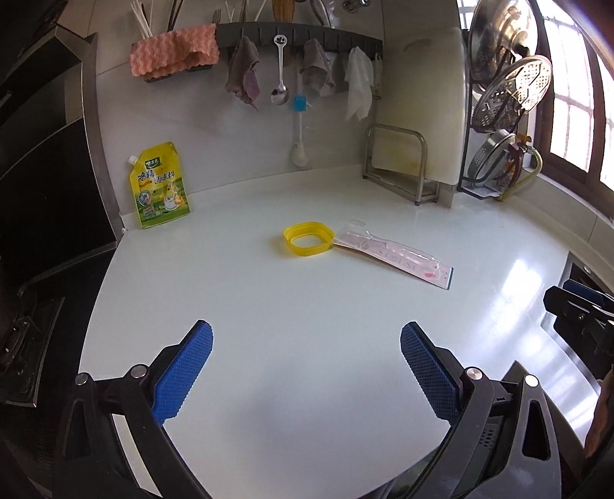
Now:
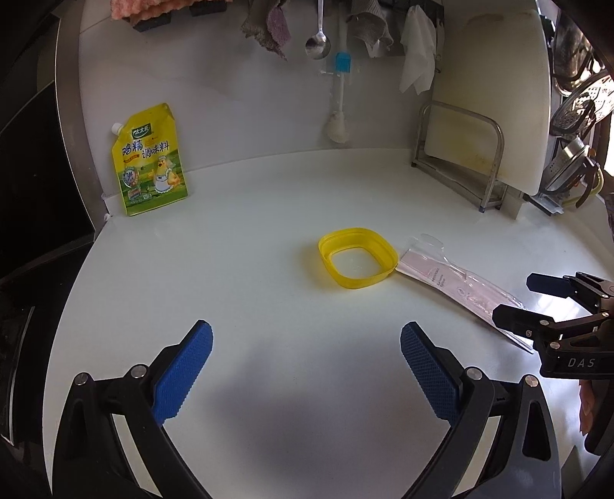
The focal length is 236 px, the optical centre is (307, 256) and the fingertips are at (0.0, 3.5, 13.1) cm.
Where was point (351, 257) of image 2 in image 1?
[305, 240]
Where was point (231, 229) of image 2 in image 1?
[226, 231]
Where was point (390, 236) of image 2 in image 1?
[331, 225]
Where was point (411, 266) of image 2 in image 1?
[345, 240]
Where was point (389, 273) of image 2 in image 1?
[329, 246]
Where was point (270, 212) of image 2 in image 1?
[252, 219]
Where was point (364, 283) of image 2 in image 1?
[312, 251]
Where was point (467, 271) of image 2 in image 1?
[387, 241]
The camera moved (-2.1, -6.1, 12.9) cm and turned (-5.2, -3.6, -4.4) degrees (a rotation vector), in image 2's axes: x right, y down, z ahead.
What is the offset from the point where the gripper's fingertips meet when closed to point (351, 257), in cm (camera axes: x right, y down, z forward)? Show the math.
Same point in image 1: (305, 240)
Lens distortion: small
Without the rotation = (305, 240) rotated by (5.2, 3.6, 4.4) degrees = (322, 219)
Parallax in y = 219 - 257 = -38 px
Pixels from centre = 219 - 256 = -37 px
Depth = (focal length · move down - pixels from centre · move ahead) / parallax = (236 · (-6.1) - (-37) · 12.9) / (-38) = (-1439.6 - (-477.3)) / (-38) = -962.3 / (-38) = 25.3 cm
Right of the camera = (x - centre x) · depth / focal length = (351 - 307) · 25.3 / 236 = 4.7 cm
Down from the camera = (y - centre y) · depth / focal length = (257 - 256) · 25.3 / 236 = 0.1 cm
From the fingertips = (right, down, depth) - fingertips = (4.7, 0.1, 25.3) - (0.0, 3.5, 13.1) = (4.7, -3.4, 12.2) cm
Is that point where the fingertips would close? no
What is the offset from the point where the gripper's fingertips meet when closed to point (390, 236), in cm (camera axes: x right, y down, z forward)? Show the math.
Same point in image 1: (331, 225)
Lens distortion: too large to triangulate
Depth by eye ≈ 27.4 cm
Right of the camera ≈ 10.2 cm
Down from the camera ≈ -2.5 cm
From the fingertips = (right, down, depth) - fingertips = (10.2, -2.5, 27.4) - (0.0, 3.5, 13.1) = (10.2, -6.0, 14.3) cm
Is that point where the fingertips would close? no
